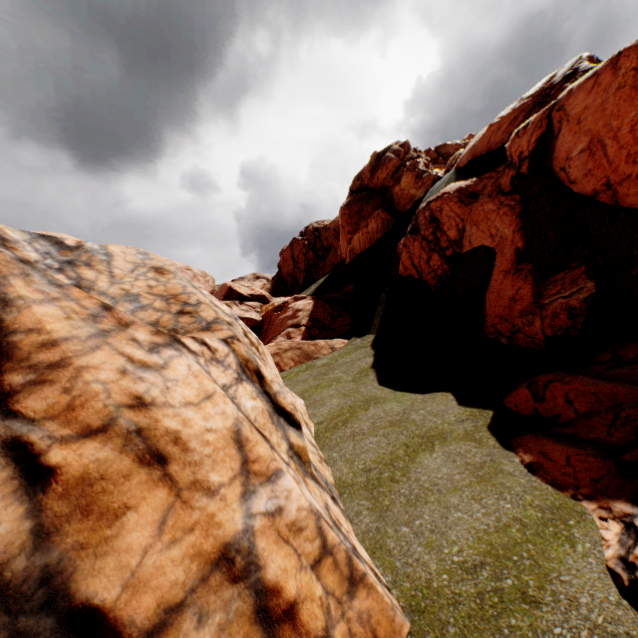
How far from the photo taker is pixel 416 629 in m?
4.29

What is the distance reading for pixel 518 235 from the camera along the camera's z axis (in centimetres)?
1218

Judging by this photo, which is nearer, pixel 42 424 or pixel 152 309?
pixel 42 424

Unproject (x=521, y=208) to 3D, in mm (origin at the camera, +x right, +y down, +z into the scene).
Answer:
(7919, -4300, 12453)

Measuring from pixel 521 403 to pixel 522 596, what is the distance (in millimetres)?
4988

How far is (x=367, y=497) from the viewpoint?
22.2 ft

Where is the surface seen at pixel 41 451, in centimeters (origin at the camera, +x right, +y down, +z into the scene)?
(-278, 132, 319)

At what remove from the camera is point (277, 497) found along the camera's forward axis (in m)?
4.53

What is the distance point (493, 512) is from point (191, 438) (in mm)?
5329

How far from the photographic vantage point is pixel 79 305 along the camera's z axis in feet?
14.5

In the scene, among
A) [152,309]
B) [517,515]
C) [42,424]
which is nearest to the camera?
[42,424]

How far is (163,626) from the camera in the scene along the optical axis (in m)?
2.98

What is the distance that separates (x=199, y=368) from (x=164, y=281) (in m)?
3.43

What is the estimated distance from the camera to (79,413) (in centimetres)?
360

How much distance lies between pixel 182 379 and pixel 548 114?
49.3 feet

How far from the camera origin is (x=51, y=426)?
3402 mm

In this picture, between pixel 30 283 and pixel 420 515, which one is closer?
pixel 30 283

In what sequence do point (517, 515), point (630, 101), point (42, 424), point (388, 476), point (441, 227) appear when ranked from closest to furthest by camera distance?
point (42, 424), point (517, 515), point (388, 476), point (630, 101), point (441, 227)

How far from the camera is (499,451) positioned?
721 cm

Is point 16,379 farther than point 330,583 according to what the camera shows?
No

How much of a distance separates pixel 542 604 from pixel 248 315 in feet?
84.0

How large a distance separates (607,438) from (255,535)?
6.89 meters

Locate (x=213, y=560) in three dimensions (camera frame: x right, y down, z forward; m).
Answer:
(-1.15, 2.65, 3.49)
